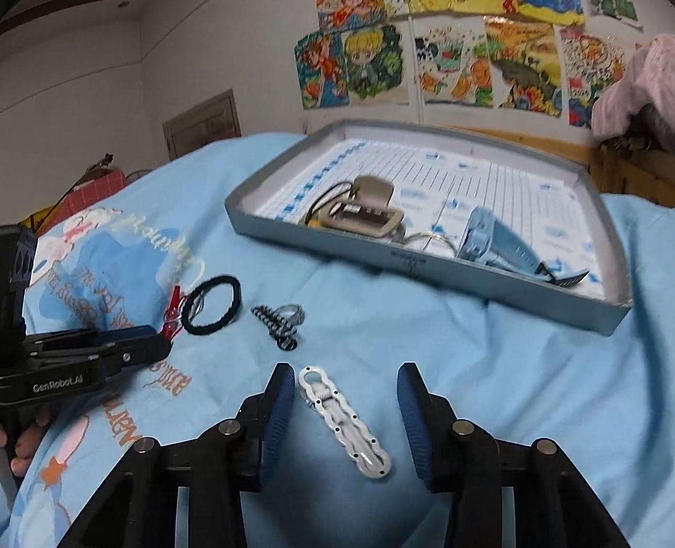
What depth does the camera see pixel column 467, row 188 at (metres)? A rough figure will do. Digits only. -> 0.28
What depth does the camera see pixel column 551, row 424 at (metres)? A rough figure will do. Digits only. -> 0.09
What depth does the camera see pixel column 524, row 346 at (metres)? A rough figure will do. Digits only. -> 0.14
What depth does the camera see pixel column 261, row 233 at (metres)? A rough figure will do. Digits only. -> 0.25
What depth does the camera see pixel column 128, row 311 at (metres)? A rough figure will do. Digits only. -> 0.20
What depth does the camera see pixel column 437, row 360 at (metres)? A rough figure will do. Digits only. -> 0.14
